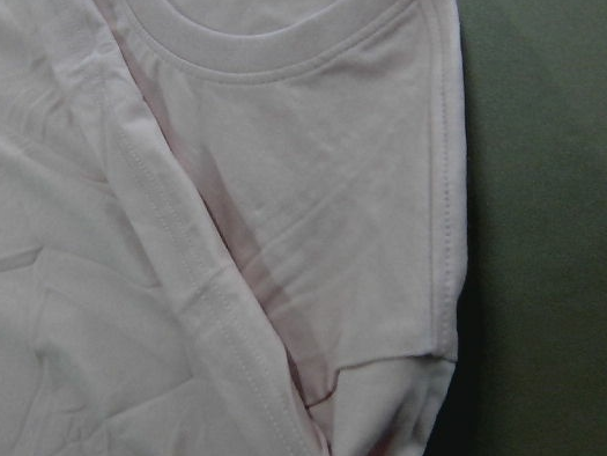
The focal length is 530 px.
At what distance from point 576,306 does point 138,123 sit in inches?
7.04

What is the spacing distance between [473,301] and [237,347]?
0.275ft

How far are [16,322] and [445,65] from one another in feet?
0.72

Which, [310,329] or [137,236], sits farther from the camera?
[137,236]

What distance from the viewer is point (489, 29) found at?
18.1 cm

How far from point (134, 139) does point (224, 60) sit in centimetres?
5.0

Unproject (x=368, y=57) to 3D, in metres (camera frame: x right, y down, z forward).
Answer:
(0.023, -0.062, 0.194)

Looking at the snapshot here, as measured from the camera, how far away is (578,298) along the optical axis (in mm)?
165

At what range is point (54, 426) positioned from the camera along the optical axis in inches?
9.23

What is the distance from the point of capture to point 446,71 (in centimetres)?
18.3

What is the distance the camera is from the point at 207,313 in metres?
0.20

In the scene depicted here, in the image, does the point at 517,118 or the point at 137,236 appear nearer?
the point at 517,118

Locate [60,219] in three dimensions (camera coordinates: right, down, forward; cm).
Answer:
(-11.2, -0.4, 24.3)

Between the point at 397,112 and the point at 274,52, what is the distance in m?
0.06

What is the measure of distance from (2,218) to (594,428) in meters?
0.26

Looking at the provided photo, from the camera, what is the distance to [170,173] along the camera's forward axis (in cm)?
21.4

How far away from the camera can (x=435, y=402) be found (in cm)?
17.4

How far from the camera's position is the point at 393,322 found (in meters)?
0.18

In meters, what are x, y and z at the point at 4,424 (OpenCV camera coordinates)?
(-0.140, 0.092, 0.246)

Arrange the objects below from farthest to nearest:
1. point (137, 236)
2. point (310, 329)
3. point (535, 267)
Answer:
point (137, 236), point (310, 329), point (535, 267)

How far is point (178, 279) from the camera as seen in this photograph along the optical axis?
8.28 inches

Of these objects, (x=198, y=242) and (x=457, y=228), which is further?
(x=198, y=242)

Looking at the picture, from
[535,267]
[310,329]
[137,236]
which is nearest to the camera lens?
[535,267]
